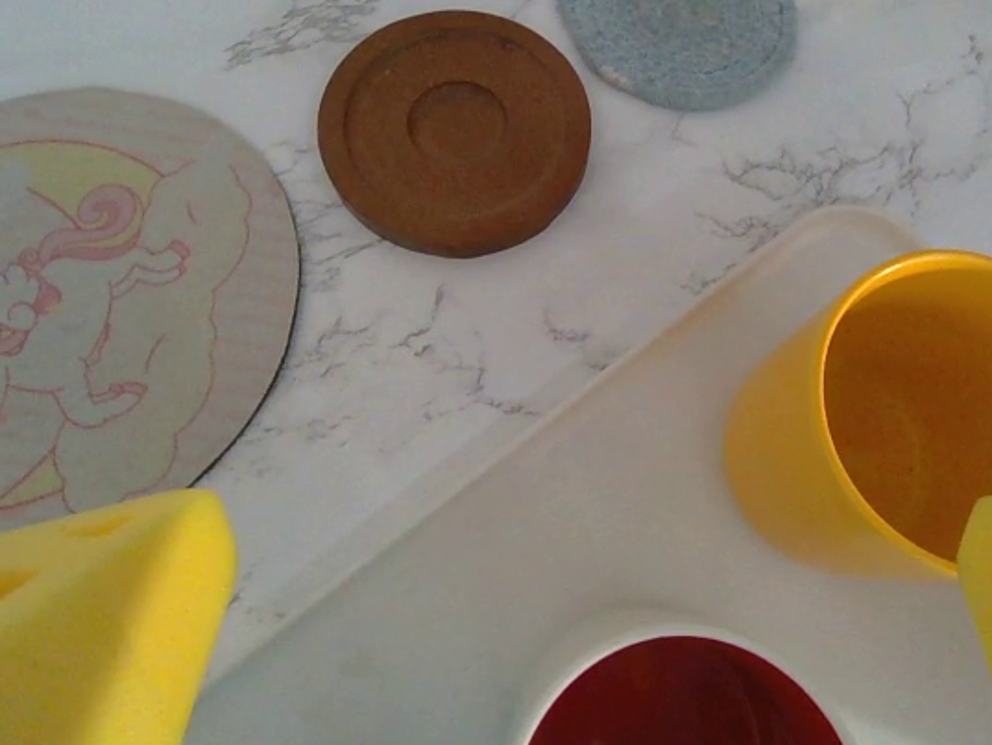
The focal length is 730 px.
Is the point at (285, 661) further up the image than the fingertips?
Nope.
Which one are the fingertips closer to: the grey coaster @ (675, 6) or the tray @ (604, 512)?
The tray.
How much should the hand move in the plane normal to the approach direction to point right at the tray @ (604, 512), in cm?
Right 0.3 centimetres and down 11.3 centimetres.
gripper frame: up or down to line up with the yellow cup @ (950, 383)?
Down.
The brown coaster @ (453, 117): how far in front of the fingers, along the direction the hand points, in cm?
22.5 centimetres.
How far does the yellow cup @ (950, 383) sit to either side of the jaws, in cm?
Right 11.4 centimetres.
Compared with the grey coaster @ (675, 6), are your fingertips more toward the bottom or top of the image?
Bottom.
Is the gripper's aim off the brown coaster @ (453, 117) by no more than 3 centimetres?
Nope.
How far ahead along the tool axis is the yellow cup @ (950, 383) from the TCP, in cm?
12.4 centimetres.
